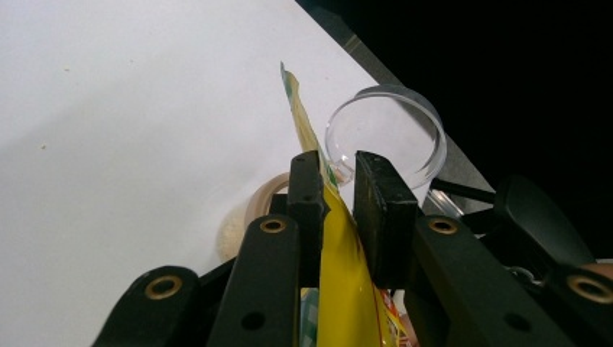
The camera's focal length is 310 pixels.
### Which of these is closer to the viewer: the surface at 262,313 or the surface at 190,133?
A) the surface at 262,313 B) the surface at 190,133
A)

### Tell me how far it is between the surface at 314,229 and the surface at 265,171.
A) 7.5 cm B) 13.6 cm C) 45.1 cm D) 24.8 cm
D)

### Need to know the nearer one: the surface at 388,210 or the surface at 0,227.
A) the surface at 0,227 B) the surface at 388,210
B)

### Pick the farther one: the surface at 314,229 or the surface at 16,35.
A) the surface at 314,229 B) the surface at 16,35
B)

### How far away from the viewer does the surface at 265,171 sit?
A) 32.4 cm B) 46.3 cm C) 22.6 cm
A)

